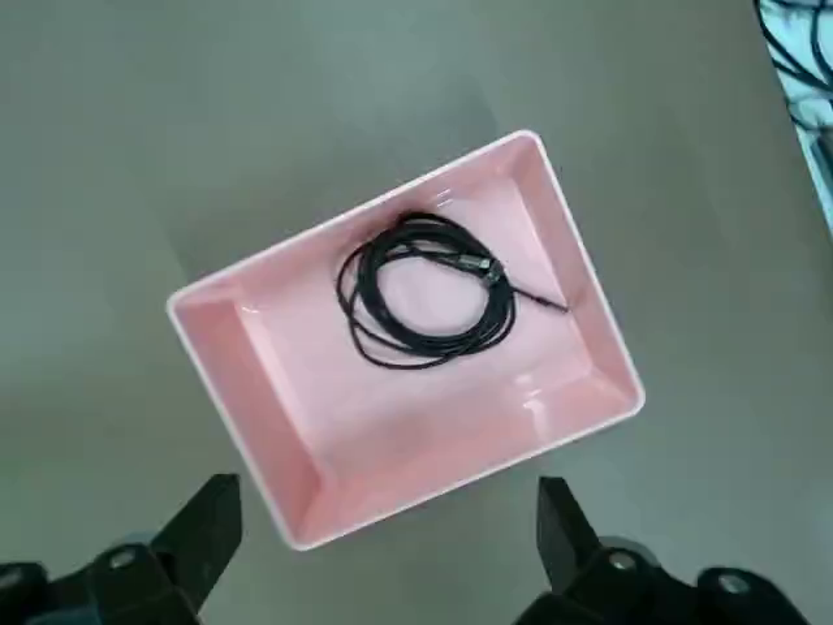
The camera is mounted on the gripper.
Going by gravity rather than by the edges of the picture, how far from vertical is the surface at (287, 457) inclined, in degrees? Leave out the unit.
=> 5
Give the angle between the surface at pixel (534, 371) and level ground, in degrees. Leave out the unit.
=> 0
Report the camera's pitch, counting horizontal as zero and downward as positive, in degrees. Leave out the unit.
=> 82
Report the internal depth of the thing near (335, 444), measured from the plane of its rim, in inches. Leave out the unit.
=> 3.9
